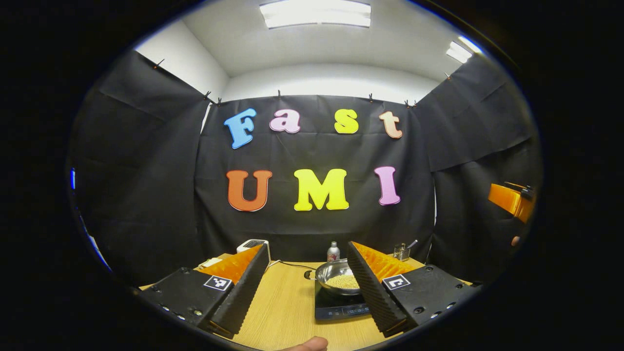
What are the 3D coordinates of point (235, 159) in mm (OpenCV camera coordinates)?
(-526, -145, 989)

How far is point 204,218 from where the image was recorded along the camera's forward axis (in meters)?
0.852

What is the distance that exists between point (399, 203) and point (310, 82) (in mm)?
2046

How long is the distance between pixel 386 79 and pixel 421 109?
50.40 inches

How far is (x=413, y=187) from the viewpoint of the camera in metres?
0.935

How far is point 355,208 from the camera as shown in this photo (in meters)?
0.975

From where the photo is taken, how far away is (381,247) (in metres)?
0.871

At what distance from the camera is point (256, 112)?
106.6 cm

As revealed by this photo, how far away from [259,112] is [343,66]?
200.9 cm

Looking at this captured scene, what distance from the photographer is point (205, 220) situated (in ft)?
2.789

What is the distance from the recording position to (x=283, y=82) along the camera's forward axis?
1.827 m

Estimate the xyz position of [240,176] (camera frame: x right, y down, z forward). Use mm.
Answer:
(-474, -14, 964)

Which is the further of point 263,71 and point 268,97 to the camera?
point 263,71

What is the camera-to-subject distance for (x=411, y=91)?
163.9 centimetres

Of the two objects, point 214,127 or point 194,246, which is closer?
point 194,246

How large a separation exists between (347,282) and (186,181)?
1102 millimetres

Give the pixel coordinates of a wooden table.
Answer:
[287,307]
